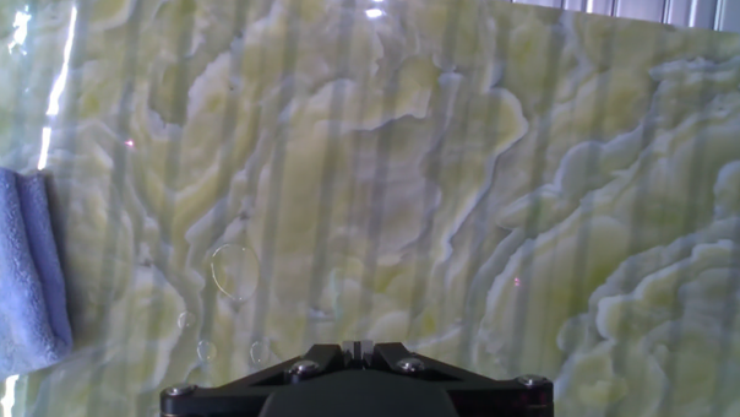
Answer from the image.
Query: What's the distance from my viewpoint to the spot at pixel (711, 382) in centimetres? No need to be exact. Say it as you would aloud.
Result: Forty-three centimetres.
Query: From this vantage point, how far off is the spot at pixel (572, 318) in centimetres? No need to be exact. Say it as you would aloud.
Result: Forty-three centimetres.
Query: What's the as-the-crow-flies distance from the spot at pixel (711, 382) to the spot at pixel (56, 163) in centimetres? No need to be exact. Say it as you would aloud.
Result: Fifty-three centimetres.
